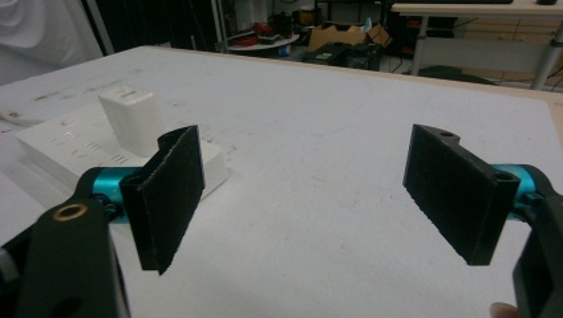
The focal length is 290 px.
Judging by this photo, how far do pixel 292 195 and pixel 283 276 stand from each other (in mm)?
72

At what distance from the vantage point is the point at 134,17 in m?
1.65

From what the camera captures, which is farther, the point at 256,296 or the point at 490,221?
the point at 256,296

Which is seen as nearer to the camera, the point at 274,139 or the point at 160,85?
the point at 274,139

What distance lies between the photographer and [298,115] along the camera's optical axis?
1.138 ft

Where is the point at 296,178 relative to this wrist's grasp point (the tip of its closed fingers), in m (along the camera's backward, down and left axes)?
(-0.138, 0.008, -0.005)

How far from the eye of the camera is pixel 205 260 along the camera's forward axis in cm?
18.7

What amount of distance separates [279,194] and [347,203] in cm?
5.4

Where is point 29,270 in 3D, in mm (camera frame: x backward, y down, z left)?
(-51, 20, 45)

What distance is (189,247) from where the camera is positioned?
197mm

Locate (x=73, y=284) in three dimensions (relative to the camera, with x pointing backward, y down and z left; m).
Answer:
(-0.049, 0.022, 0.036)

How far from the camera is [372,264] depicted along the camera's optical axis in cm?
17.7

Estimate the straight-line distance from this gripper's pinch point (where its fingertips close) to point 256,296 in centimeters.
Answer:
9.1

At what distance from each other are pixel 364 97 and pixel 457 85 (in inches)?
5.28

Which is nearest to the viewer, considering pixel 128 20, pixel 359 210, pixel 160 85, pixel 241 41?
pixel 359 210

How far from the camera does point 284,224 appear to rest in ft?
0.68

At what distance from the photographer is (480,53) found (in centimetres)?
151.2

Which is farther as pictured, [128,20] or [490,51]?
[128,20]

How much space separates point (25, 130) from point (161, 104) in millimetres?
153

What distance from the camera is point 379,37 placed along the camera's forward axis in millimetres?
2405

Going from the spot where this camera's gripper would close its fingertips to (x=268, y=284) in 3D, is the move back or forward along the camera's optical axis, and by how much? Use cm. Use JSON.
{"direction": "forward", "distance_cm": 5.9}

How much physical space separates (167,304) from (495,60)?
187.2cm

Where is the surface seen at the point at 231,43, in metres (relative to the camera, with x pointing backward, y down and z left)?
(-2.778, -1.128, 0.473)

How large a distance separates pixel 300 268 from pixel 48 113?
43.0 cm

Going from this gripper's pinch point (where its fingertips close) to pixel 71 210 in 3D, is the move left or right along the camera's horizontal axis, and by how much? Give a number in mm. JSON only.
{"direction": "left", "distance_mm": 59}

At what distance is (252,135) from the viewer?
31.5cm

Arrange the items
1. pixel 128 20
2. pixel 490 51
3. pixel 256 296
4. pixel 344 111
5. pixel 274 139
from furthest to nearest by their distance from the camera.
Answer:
pixel 128 20, pixel 490 51, pixel 344 111, pixel 274 139, pixel 256 296
